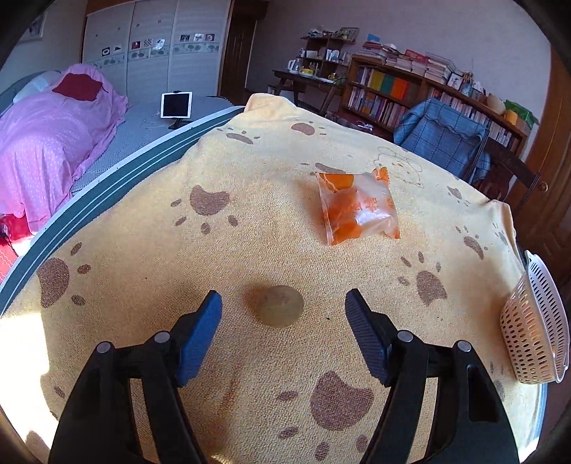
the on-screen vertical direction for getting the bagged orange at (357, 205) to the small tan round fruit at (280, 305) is down
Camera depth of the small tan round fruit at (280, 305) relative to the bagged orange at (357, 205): closer.
